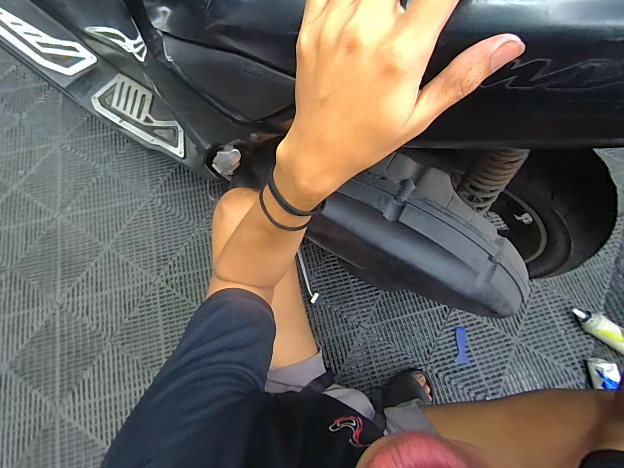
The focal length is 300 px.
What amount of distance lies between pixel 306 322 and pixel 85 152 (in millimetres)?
1023

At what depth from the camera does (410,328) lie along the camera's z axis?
0.864 m

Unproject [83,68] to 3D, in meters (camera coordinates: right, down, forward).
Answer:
(-0.574, -0.414, 0.743)

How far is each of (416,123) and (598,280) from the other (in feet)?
3.738

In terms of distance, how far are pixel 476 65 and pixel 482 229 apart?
27.4cm

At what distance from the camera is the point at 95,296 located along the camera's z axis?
34.41 inches

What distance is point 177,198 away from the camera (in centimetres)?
98.3

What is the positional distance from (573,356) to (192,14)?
1.195 meters

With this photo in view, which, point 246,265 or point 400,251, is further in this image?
point 400,251

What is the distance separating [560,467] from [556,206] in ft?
1.118

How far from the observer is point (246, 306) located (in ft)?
1.006

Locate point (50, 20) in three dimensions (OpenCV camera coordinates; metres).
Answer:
(-0.611, -0.499, 0.692)

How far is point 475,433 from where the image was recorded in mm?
435

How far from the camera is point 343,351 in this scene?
847 mm

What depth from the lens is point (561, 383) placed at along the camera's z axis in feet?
2.734

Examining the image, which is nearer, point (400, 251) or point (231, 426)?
point (231, 426)

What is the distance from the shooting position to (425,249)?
38.3 cm

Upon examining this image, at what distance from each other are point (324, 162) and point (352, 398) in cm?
44.8

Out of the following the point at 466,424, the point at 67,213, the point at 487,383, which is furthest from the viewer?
the point at 67,213

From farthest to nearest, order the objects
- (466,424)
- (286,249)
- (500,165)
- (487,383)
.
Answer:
(487,383), (466,424), (500,165), (286,249)

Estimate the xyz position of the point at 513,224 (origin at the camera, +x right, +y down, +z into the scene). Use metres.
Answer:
(0.438, -0.020, 0.644)

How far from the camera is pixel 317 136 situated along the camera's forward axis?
0.191 metres
